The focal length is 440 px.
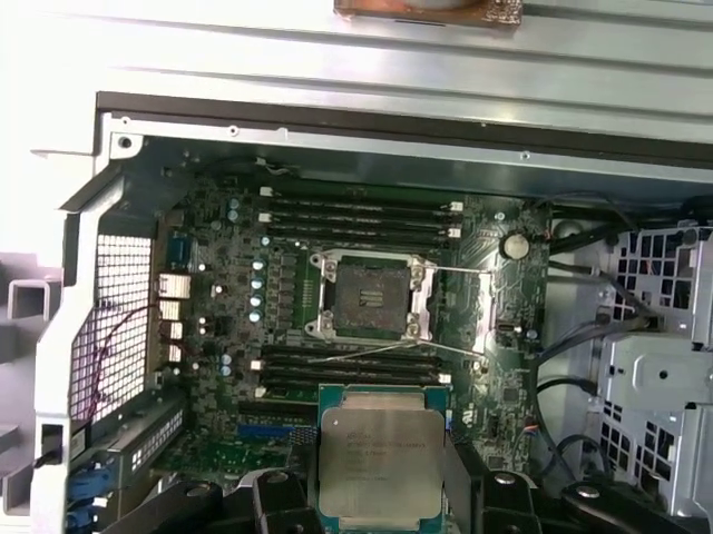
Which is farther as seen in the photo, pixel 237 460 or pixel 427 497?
pixel 237 460

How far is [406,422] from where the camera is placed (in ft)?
0.49

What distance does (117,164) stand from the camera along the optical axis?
212 mm

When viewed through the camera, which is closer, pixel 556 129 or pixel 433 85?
pixel 556 129

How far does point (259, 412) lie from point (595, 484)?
0.29 m

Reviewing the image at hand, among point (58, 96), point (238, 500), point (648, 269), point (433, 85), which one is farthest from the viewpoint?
point (433, 85)

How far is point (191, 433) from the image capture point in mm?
346

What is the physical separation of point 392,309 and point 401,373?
5.2cm

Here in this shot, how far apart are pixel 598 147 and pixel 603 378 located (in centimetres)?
16.2

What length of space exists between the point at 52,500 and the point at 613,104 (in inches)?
19.05

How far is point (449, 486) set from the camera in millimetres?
139

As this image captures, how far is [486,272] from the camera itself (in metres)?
0.31

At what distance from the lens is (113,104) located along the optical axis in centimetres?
20.2

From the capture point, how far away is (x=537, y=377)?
0.36 m

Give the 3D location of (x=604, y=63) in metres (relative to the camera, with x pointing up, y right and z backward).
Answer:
(0.182, 0.219, -0.382)

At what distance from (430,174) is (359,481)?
20.2 centimetres

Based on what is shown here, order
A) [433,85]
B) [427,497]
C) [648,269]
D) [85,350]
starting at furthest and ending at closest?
[433,85]
[648,269]
[85,350]
[427,497]

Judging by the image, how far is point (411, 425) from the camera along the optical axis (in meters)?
0.15

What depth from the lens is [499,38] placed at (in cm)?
37.8

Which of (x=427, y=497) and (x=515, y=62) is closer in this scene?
(x=427, y=497)

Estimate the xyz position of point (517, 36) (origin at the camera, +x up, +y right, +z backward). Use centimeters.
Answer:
(20.4, 14.1, -37.8)

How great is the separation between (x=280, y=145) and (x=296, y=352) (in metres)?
0.20

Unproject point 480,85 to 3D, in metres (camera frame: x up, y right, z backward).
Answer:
(0.161, 0.109, -0.379)
